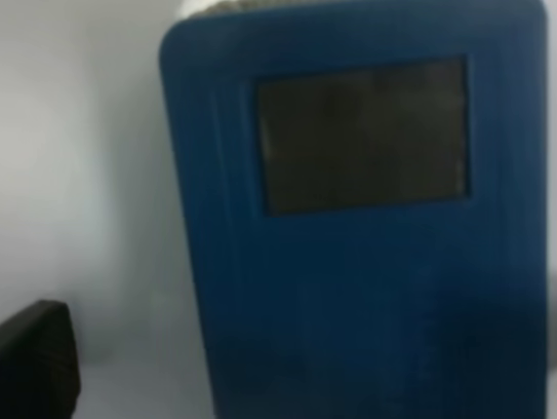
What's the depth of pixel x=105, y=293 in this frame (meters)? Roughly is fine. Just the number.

0.14

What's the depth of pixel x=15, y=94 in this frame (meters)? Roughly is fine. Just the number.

0.13

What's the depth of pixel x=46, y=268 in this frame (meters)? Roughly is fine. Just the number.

0.14

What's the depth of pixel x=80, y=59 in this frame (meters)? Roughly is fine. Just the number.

0.13

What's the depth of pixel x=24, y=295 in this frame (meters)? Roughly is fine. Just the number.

0.14

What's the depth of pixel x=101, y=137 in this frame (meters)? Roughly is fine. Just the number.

0.13

